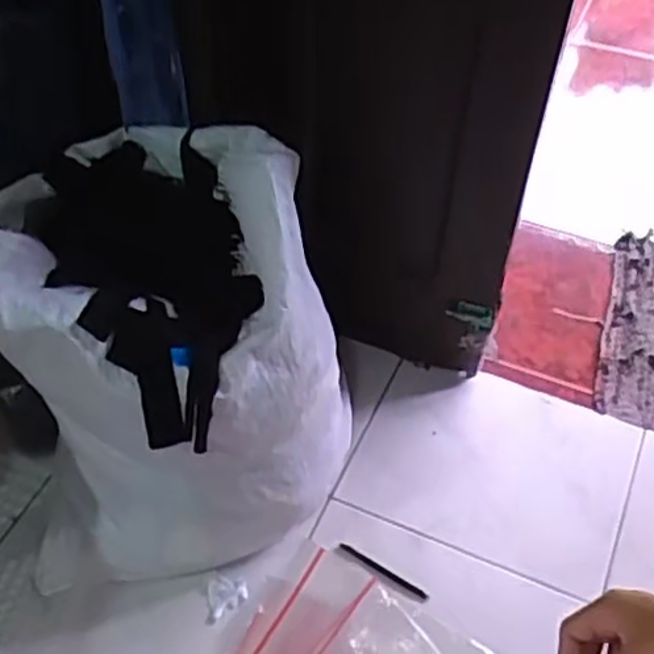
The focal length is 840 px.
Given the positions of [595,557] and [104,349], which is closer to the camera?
[104,349]

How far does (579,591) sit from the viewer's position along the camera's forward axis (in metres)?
1.143

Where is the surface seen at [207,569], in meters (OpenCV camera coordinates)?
(-0.164, 0.331, 1.138)

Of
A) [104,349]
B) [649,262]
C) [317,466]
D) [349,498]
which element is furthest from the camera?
[649,262]

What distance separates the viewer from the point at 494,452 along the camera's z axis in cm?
129.2

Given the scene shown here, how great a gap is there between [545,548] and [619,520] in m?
0.121

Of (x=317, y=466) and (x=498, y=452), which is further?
(x=498, y=452)

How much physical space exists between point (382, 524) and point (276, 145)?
1.847 ft

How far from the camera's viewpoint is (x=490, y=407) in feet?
4.403

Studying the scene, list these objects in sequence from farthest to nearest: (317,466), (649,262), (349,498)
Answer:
(649,262) > (349,498) > (317,466)

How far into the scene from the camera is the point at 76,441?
1.038 meters

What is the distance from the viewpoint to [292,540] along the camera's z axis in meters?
1.165

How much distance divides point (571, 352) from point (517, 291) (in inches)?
6.25

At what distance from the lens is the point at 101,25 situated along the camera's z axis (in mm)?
1010

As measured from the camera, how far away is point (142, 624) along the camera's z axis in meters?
1.098

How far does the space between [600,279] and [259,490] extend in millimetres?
963

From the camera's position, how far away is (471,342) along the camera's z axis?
4.309 feet

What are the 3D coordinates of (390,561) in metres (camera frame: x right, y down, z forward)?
(0.088, 0.327, 1.171)

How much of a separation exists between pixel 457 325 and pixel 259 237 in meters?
0.457

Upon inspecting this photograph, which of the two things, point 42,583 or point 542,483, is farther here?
point 542,483

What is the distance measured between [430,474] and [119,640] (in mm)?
498

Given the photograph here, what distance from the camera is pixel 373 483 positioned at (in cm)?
123.5

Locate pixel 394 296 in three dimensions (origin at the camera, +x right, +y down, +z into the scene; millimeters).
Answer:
(104, -47, 1304)
